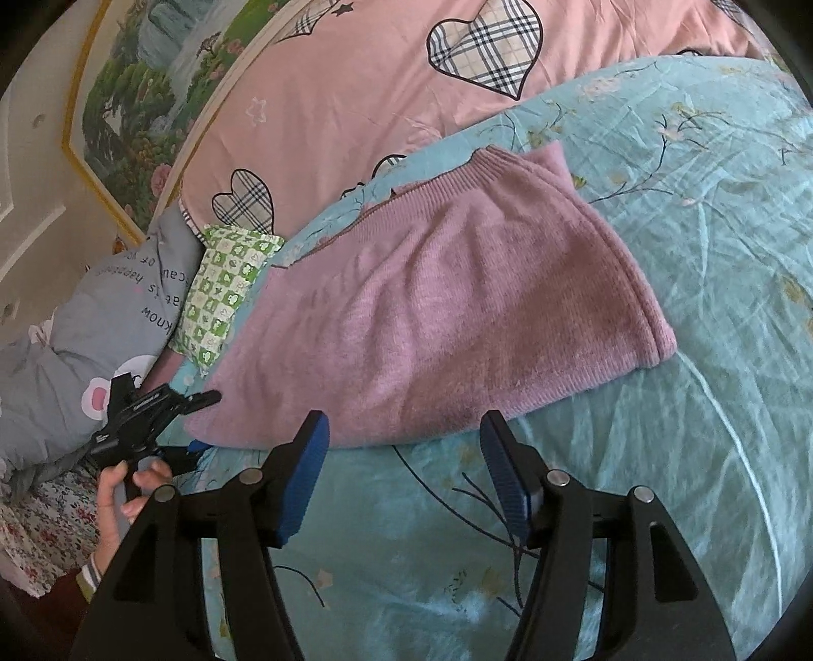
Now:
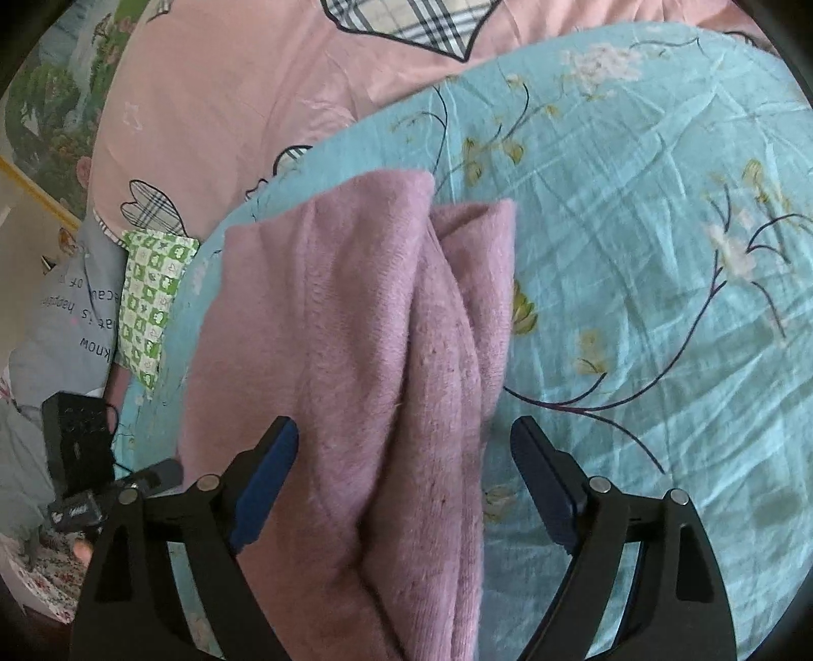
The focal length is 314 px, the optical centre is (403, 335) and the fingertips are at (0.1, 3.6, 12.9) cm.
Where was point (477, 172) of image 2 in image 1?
[539, 142]
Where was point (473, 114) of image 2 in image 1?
[530, 121]
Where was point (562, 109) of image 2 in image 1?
[578, 109]
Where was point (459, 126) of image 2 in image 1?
[522, 127]
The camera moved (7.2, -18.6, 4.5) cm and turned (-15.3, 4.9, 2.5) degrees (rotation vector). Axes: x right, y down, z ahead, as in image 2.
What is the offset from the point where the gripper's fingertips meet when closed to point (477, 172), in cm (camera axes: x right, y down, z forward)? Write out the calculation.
In image 1: (539, 142)
Lens distortion: too large to triangulate
Depth ≈ 17.8 cm
Right of the camera ≈ 4.8 cm
Down from the camera ≈ -10.5 cm
Offset = (right, down, depth) − fingertips = (4.8, -10.5, 17.8) − (0.1, 3.6, 12.9) = (4.7, -14.1, 4.9) cm
Between the fingers? no
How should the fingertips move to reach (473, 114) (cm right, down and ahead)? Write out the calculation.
In image 1: (530, 121)
Lens distortion: too large to triangulate
Depth ≈ 19.2 cm
Right of the camera ≈ 5.4 cm
Down from the camera ≈ -16.9 cm
Offset = (right, down, depth) − fingertips = (5.4, -16.9, 19.2) − (0.1, 3.6, 12.9) = (5.3, -20.5, 6.3) cm
Between the fingers? no
